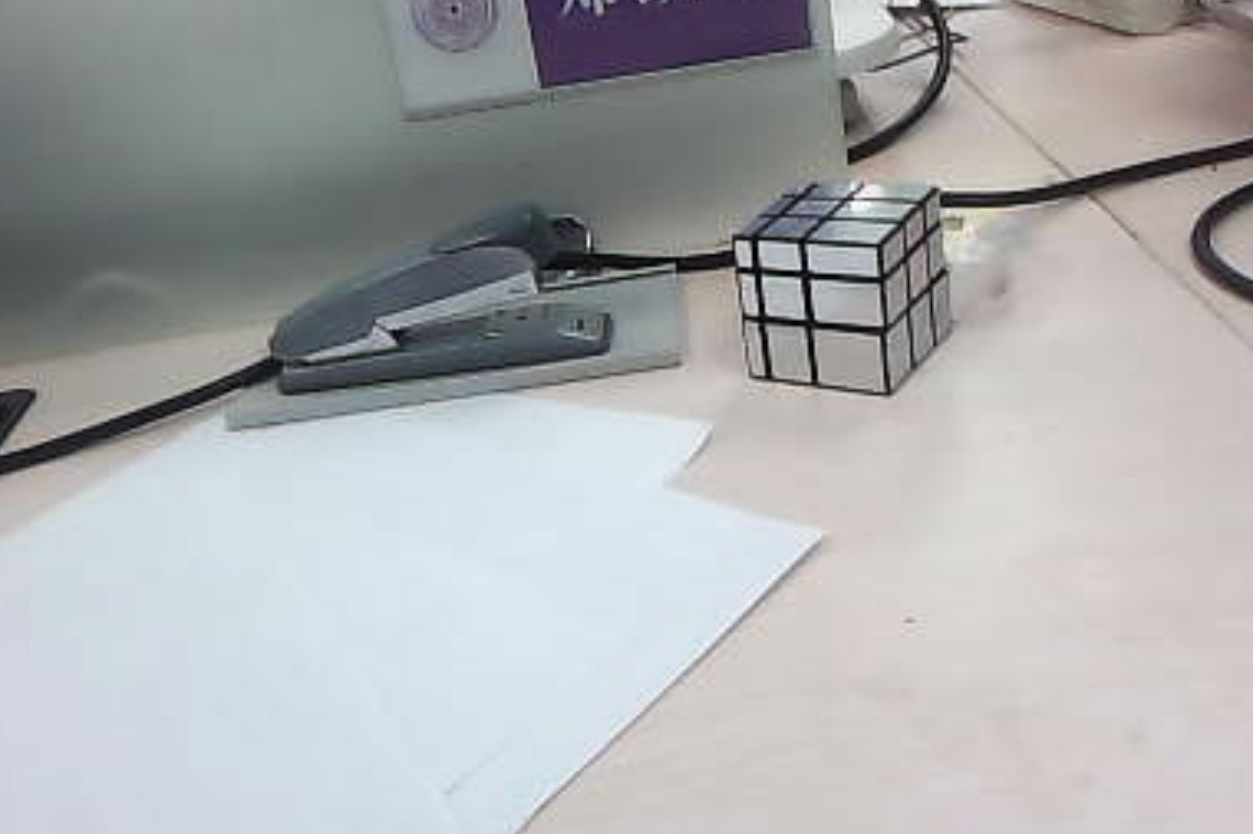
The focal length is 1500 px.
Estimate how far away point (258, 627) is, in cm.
45.6
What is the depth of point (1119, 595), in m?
0.40
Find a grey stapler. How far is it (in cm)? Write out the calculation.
Location: (466, 304)
Endpoints: (429, 246), (446, 374)
Apparent size = √((446 - 429)² + (374 - 246)²) = 129 px
Physical size ≈ 5.2 cm
Depth = focal length × physical size / apparent size = 1500 × 5.2 / 129 = 60.5 cm
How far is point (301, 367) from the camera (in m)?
0.60
